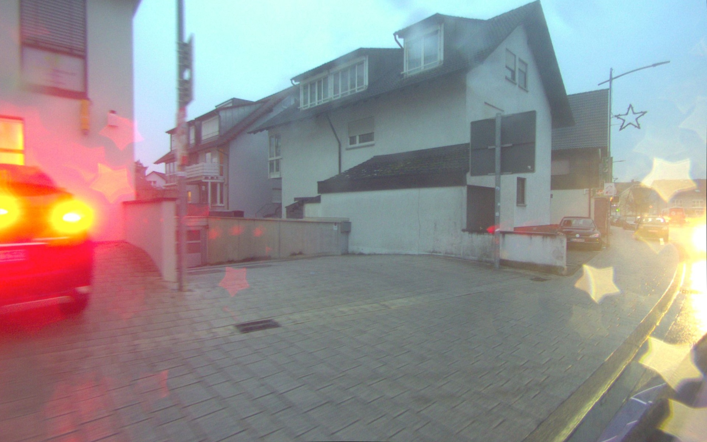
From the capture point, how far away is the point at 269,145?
957 inches

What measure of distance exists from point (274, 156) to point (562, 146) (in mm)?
21292

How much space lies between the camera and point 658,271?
10.3 meters

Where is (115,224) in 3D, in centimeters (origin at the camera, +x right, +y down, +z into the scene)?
(-590, 19, 924)

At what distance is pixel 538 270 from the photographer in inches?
369

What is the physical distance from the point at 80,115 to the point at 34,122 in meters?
0.88

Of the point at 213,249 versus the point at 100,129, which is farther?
the point at 213,249

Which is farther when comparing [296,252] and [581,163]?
[581,163]

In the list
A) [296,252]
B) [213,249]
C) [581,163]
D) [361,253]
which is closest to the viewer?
[361,253]

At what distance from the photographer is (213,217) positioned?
22.0 m

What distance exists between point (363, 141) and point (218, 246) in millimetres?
10435

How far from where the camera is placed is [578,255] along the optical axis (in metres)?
13.1

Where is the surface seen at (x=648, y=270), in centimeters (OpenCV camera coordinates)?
(840, 145, 1023)

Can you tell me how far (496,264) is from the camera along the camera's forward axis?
972 cm

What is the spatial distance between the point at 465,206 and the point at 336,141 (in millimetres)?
10176

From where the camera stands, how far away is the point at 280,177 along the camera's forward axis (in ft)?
79.8

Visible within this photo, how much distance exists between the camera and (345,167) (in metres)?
19.0

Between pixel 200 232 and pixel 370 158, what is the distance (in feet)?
39.6

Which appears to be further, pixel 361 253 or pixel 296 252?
pixel 296 252

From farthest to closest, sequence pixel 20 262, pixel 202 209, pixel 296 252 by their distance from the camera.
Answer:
pixel 202 209, pixel 296 252, pixel 20 262

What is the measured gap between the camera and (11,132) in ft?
27.2

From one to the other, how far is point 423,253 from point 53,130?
33.5 feet

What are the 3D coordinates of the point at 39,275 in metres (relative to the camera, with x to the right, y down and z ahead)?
(-3.13, 0.57, 3.69)
